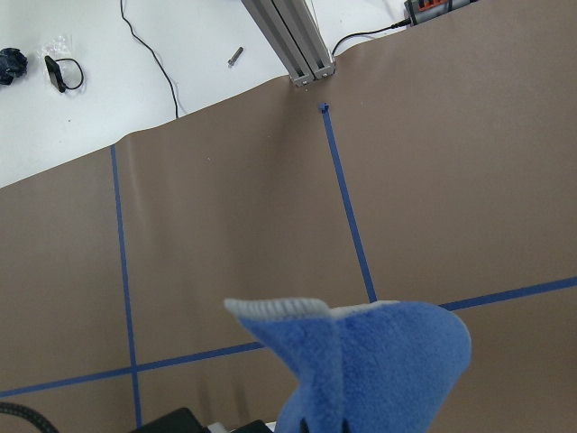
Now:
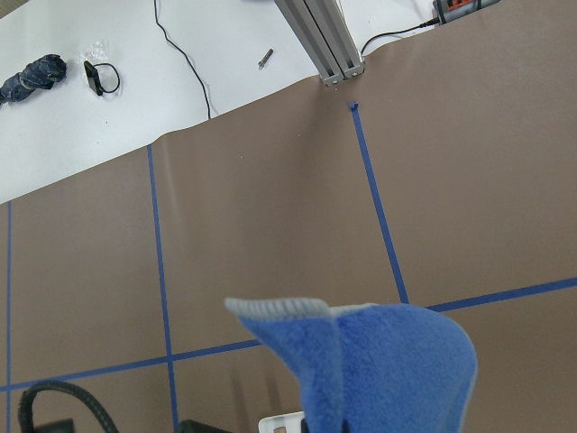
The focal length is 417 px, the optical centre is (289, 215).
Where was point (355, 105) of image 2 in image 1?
[326, 106]
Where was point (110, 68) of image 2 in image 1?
[73, 63]
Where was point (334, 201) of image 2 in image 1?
[304, 205]
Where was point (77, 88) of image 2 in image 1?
[38, 84]
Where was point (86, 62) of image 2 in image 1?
[47, 57]
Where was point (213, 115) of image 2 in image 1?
[181, 115]
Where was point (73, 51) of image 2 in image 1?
[34, 46]
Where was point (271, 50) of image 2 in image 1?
[241, 48]
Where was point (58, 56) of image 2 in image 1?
[17, 50]
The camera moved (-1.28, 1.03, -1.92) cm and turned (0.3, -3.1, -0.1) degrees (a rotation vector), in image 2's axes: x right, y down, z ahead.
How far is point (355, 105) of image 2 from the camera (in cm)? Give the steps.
Same point in image 1: (326, 106)
Lens distortion: small
Corrected for the turn = (326, 106) rotated by (-0.3, 3.1, 0.1) degrees = (349, 108)
Parallax in x = 349 - 355 = -6 px, too small to triangulate
Depth by eye: about 65.8 cm
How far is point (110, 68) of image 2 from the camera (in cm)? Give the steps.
Same point in image 1: (73, 63)
Lens distortion: small
Corrected for the turn = (73, 63) rotated by (-0.3, 3.1, 0.1) degrees = (101, 69)
Parallax in x = 101 - 110 = -9 px, too small to triangulate
Depth by eye: about 105.6 cm
